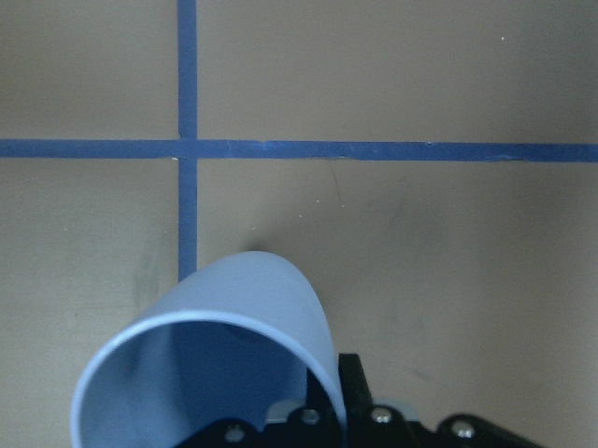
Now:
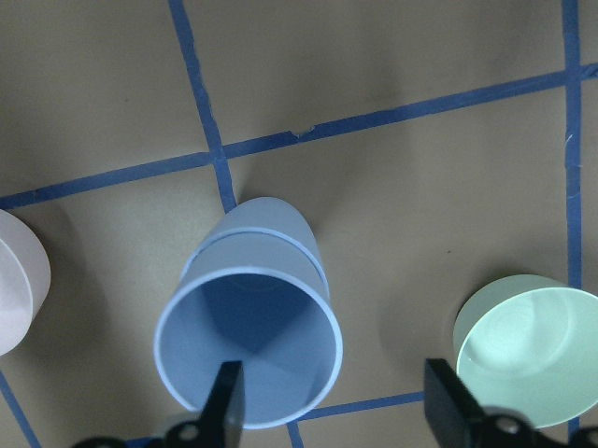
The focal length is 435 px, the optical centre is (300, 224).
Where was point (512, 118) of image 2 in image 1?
out of view
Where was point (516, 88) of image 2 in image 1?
out of view
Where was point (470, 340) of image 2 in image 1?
out of view
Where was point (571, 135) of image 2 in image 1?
out of view
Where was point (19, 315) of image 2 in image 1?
out of view
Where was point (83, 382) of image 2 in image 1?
out of view
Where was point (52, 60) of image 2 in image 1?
out of view
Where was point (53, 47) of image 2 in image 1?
out of view
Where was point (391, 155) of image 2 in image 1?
out of view
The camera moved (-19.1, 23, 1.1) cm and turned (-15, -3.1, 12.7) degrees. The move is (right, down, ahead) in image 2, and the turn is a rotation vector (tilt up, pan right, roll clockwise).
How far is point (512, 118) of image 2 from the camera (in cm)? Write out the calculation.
Match in image 1: out of view, so can't triangulate
Depth ≈ 29.4 cm
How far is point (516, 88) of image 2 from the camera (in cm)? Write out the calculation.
Match in image 1: out of view, so can't triangulate
Depth ≈ 28.8 cm
